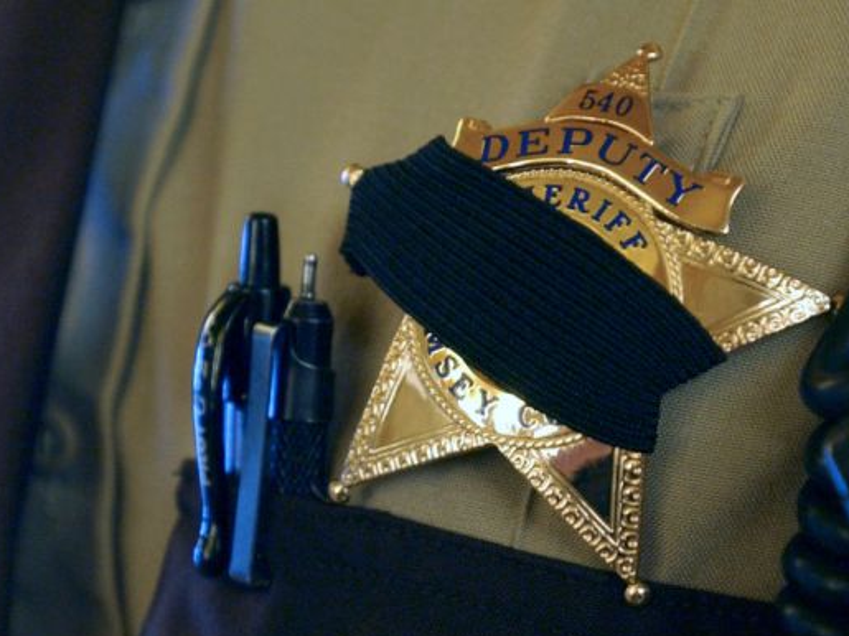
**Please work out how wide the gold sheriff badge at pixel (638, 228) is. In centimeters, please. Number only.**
7.0

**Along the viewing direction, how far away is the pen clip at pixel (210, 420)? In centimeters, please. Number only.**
21.4

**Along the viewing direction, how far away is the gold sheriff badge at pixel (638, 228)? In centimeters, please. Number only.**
19.6

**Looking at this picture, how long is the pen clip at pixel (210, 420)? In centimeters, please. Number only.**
3.9

